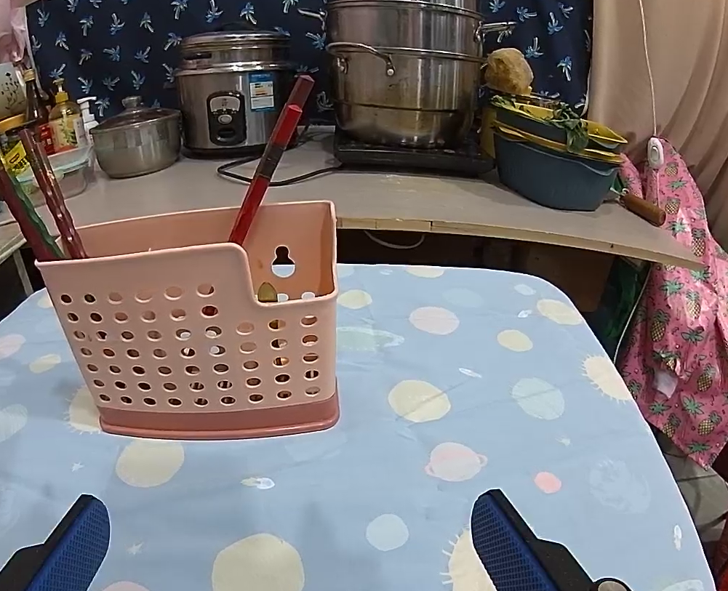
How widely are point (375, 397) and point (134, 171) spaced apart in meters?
0.698

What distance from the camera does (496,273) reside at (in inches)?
20.92

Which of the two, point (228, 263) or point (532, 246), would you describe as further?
point (532, 246)

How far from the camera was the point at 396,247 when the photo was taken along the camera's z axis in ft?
2.091

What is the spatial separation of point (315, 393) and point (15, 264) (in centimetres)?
56.8

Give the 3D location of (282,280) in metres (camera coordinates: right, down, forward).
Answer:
(-0.056, -0.011, 0.312)

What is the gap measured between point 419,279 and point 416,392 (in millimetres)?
186

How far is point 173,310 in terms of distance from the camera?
245 millimetres

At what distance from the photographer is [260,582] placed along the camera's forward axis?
204 mm

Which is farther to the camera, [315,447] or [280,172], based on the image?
[280,172]

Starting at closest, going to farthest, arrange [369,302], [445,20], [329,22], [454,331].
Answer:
[454,331] → [369,302] → [445,20] → [329,22]

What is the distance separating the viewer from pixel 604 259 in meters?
0.736

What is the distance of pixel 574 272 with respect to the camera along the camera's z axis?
751mm

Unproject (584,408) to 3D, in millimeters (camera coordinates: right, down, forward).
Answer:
(187, 84, 336)

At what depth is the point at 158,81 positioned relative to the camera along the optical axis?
1.004 metres

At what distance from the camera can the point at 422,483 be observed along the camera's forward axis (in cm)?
27.0

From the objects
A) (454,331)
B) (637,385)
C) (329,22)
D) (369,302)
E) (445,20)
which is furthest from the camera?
(637,385)

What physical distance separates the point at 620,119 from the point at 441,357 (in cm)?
91.4

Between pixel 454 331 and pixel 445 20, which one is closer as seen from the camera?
pixel 454 331

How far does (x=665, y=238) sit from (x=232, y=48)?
839 mm

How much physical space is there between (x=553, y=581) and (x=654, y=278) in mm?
846

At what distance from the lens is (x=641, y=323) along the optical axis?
760mm

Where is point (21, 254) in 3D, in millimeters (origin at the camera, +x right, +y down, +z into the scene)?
(-526, -89, 557)
